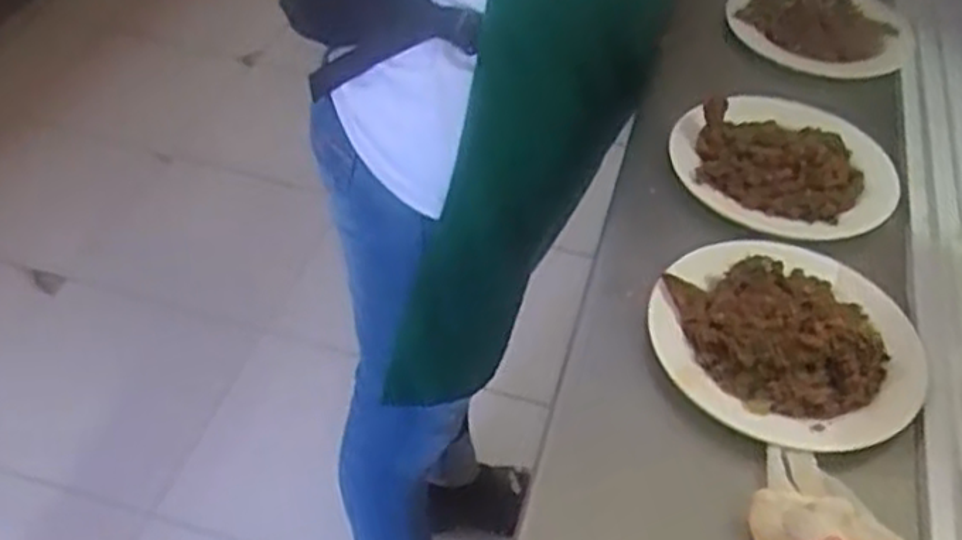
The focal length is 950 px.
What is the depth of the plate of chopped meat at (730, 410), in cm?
52.6
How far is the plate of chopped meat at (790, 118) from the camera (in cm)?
64.6
